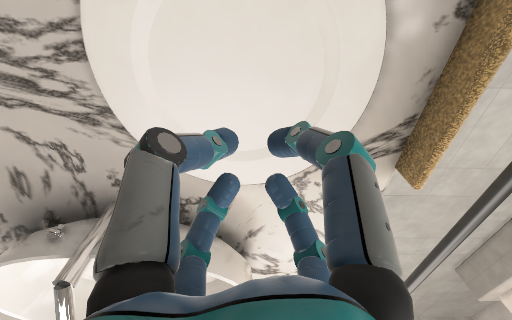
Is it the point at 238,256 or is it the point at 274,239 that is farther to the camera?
the point at 274,239

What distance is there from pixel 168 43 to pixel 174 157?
308 millimetres

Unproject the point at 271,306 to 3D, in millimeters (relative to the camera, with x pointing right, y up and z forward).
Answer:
(2, -20, 29)

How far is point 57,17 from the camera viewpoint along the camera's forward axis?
11.44 inches

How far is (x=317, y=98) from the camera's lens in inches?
13.90

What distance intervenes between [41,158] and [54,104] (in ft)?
0.473

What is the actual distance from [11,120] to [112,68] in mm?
241

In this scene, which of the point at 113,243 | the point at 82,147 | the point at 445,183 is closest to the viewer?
the point at 113,243

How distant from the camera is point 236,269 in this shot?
0.499 meters

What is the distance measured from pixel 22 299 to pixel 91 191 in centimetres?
42.5

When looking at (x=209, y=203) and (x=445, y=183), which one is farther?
(x=445, y=183)

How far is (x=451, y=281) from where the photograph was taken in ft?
8.801

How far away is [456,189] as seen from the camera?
1.741 meters

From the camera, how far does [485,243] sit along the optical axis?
2163mm

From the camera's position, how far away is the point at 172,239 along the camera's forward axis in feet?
0.163

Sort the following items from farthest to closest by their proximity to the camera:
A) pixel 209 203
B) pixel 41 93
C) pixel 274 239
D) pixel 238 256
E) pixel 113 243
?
pixel 274 239 > pixel 238 256 > pixel 41 93 > pixel 209 203 > pixel 113 243

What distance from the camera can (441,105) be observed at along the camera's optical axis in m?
0.336

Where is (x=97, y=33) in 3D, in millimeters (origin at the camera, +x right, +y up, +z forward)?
(-219, 175, 292)

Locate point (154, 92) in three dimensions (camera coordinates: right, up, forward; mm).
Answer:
(-166, 110, 345)

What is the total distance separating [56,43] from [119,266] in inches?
16.60

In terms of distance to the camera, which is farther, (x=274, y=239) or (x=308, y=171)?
(x=274, y=239)

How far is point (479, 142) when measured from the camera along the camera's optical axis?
1478 millimetres

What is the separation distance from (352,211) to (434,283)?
3.838 metres
